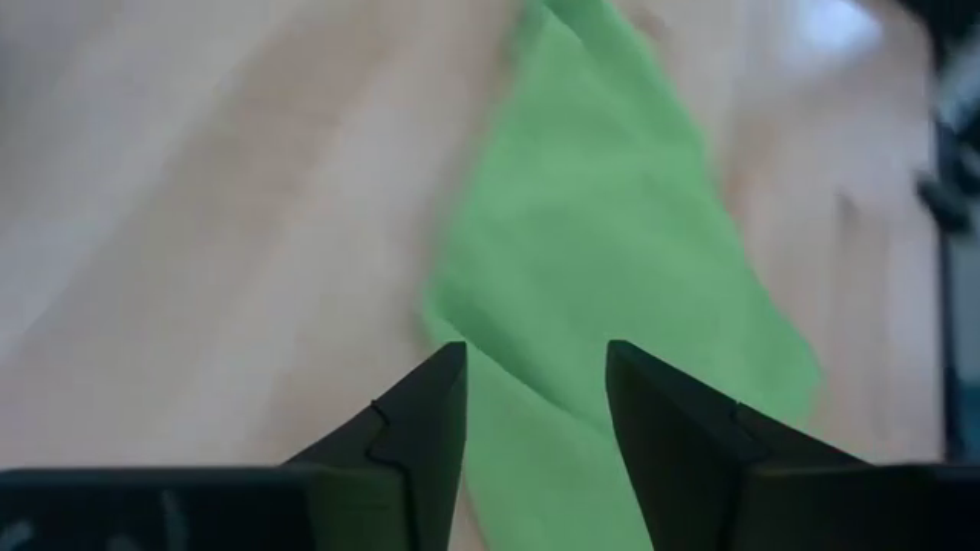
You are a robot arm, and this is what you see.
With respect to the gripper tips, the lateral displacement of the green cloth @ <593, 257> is 3.8 cm to the right.
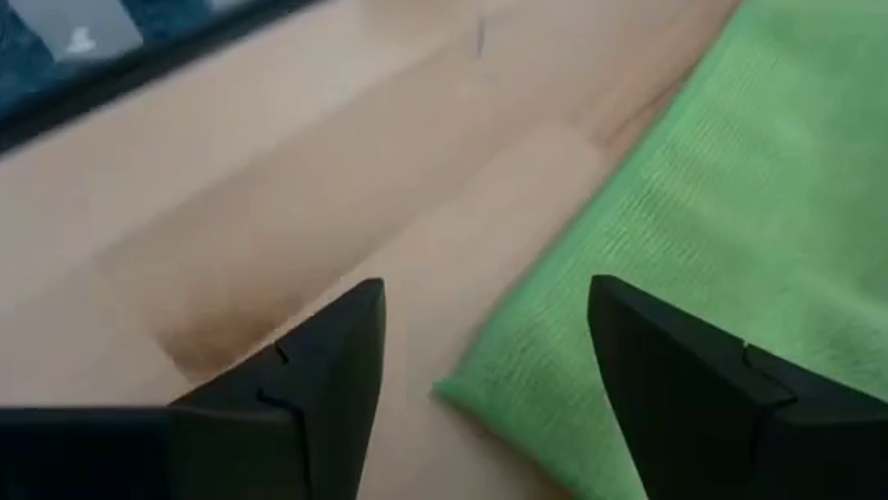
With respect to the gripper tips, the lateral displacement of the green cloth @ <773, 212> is 10.0 cm to the right.
